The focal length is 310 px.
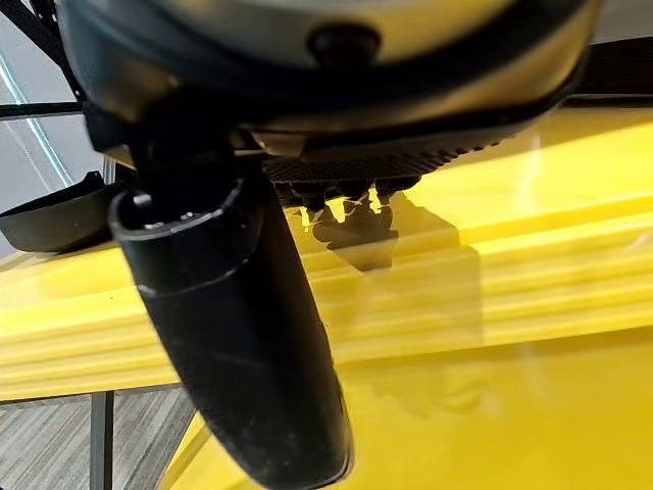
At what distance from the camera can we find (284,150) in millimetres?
61

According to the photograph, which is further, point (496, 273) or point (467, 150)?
point (496, 273)

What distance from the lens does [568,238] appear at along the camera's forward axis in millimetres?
103

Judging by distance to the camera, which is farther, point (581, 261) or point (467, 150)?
point (581, 261)

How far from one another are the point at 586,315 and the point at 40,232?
0.359 meters

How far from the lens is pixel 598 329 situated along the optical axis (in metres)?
0.107

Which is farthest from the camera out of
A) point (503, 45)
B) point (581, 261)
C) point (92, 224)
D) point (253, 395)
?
point (92, 224)

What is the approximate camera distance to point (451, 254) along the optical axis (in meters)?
0.110

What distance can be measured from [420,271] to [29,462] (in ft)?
4.377

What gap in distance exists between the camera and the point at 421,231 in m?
0.119

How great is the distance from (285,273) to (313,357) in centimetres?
2.2

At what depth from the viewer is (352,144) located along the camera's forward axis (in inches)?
2.40

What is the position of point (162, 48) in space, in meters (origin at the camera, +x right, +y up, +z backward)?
(-0.025, 0.032, -0.048)

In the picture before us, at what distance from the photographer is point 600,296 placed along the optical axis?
0.104 meters

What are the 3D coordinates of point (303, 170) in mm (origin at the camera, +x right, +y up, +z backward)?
(-5, 19, -71)

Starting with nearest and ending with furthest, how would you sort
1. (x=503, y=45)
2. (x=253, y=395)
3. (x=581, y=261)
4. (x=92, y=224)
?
(x=503, y=45) < (x=253, y=395) < (x=581, y=261) < (x=92, y=224)

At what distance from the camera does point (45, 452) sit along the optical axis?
2.949 ft

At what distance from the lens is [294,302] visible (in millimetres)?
68

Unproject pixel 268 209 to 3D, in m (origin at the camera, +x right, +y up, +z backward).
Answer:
(-0.011, 0.009, -0.062)

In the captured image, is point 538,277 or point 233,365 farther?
point 538,277

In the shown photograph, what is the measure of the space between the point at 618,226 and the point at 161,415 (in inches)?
44.54

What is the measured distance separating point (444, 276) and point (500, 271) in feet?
0.062

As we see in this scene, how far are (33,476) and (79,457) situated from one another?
137 millimetres
